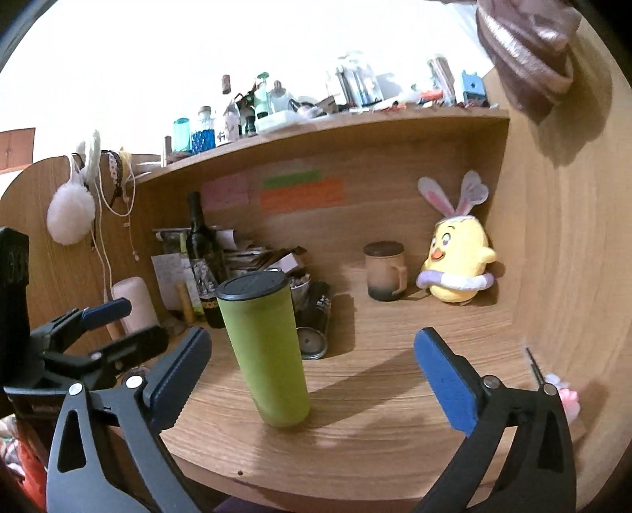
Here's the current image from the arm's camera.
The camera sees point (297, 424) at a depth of 24 cm.
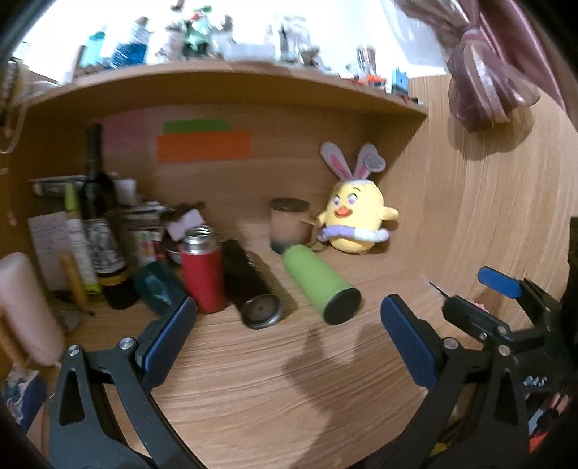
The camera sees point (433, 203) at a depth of 39 cm.
